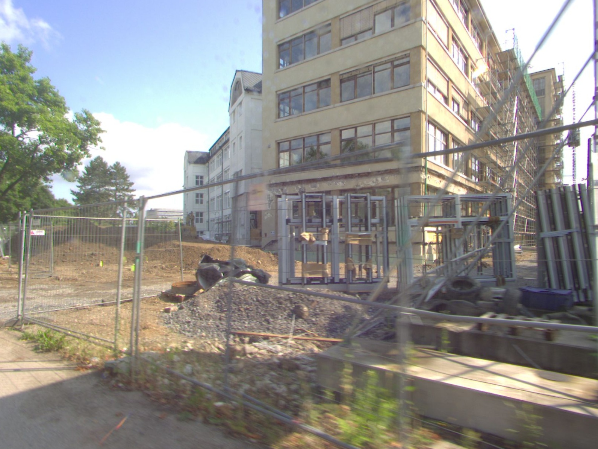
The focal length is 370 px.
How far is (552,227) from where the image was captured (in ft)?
25.3

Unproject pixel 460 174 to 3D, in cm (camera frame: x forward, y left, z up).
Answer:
(3209, -1399, 410)

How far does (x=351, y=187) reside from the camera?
83.0 feet

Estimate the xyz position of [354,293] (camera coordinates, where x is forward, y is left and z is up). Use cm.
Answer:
(934, -140, -169)

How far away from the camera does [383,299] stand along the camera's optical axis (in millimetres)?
9468

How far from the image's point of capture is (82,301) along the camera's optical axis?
31.4 ft

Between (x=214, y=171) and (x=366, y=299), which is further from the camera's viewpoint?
(x=214, y=171)

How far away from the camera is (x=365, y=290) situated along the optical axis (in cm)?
923

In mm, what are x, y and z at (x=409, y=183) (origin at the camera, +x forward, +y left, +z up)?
(22816, -6768, 2398)

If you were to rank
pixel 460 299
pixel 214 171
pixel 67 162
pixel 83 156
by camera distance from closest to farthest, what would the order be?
1. pixel 460 299
2. pixel 67 162
3. pixel 83 156
4. pixel 214 171

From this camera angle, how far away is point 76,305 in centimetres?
847

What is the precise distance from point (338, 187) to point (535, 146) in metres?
53.1

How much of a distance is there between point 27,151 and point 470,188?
34.4 metres

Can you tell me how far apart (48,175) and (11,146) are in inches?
82.9

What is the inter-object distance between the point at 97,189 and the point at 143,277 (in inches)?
2876

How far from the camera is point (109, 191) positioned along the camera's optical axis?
7700cm

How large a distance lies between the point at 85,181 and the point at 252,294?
84626mm

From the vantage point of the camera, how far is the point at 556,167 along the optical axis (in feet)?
227

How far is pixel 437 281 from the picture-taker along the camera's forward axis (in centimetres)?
605

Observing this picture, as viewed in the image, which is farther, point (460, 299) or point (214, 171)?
point (214, 171)

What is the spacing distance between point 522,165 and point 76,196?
275ft

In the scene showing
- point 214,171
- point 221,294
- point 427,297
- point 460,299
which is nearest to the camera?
point 460,299

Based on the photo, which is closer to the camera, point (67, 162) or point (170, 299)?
point (170, 299)
